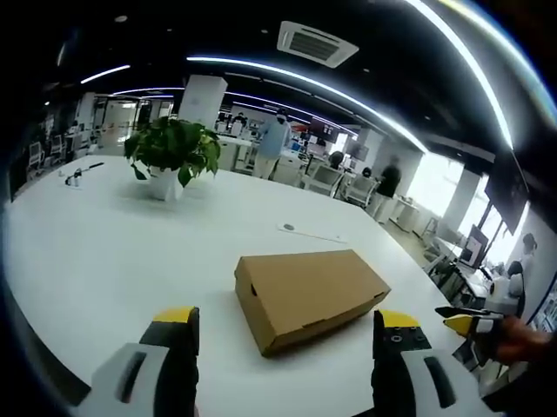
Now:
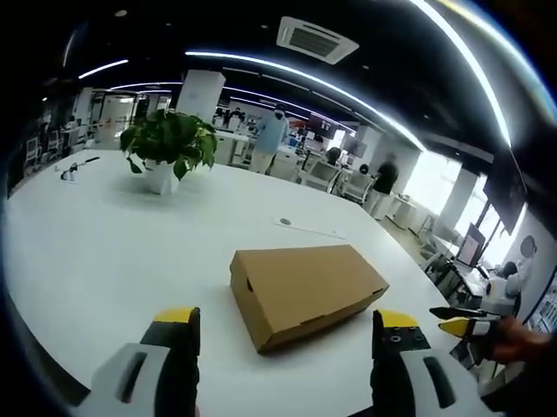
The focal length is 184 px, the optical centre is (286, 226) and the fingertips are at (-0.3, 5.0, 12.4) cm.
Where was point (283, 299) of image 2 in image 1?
[286, 303]
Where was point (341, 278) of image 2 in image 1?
[343, 282]
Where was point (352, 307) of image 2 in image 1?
[354, 311]
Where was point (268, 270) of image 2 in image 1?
[272, 275]
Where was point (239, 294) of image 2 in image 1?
[244, 299]
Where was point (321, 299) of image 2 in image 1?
[323, 303]
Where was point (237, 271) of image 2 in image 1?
[241, 277]
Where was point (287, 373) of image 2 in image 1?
[290, 375]
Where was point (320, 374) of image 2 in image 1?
[322, 376]
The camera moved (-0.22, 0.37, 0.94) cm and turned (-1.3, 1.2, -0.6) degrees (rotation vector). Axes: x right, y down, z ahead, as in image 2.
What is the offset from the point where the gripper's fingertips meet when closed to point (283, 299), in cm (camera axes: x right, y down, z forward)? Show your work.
Match in image 1: (286, 303)
Lens distortion: small
Without the rotation = (286, 303) rotated by (1.3, -1.2, 0.6) degrees = (281, 298)
Parallax in x = 281 − 283 = -2 px, too small to triangulate
Estimated depth ≈ 23.9 cm
Right of the camera ≈ -0.4 cm
Down from the camera ≈ 10.1 cm
Offset = (right, down, depth) − fingertips = (-0.4, 10.1, 23.9) − (-0.3, 5.0, 12.4) = (-0.1, 5.1, 11.5) cm
Would the fingertips close on that exact spot? no
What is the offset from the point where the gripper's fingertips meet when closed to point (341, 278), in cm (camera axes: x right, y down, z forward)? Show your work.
Match in image 1: (343, 282)
Lens distortion: small
Without the rotation = (343, 282) rotated by (1.3, -1.2, 0.6) degrees = (338, 278)
Parallax in x = 338 − 341 = -3 px, too small to triangulate
Estimated depth ≈ 32.3 cm
Right of the camera ≈ 10.2 cm
Down from the camera ≈ 9.8 cm
Offset = (right, down, depth) − fingertips = (10.2, 9.8, 32.3) − (-0.3, 5.0, 12.4) = (10.5, 4.8, 19.9) cm
Would the fingertips close on that exact spot? no
